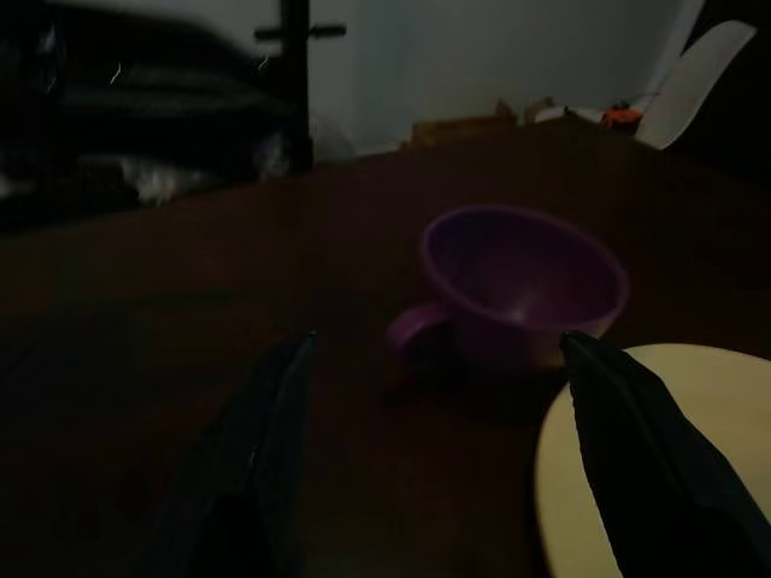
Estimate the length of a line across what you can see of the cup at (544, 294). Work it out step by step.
Physical size ≈ 8.9 cm
Edges: (426, 278), (623, 306)
Size in the image = sqrt((623 - 426)^2 + (306 - 278)^2) = 199 px
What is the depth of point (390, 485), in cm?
20.0
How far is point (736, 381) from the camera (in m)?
0.25
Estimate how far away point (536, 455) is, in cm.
19.7
